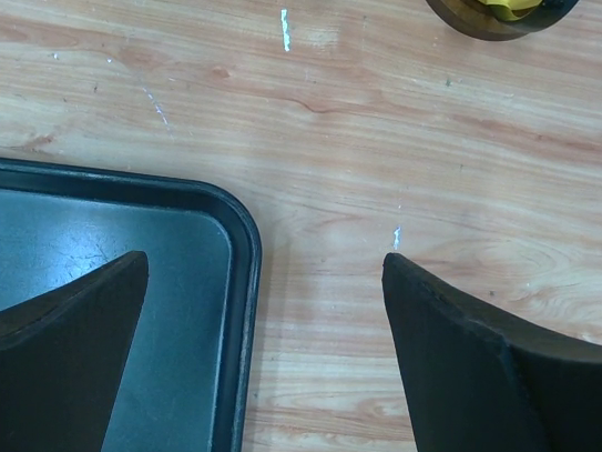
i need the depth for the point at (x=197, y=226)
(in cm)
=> 24.3 cm.
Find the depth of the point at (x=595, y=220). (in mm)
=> 290 mm.
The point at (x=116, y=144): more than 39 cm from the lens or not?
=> No.
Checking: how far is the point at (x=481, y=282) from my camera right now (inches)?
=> 10.8 in.
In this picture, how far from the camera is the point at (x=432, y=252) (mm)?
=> 270 mm.
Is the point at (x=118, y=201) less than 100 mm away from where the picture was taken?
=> No.
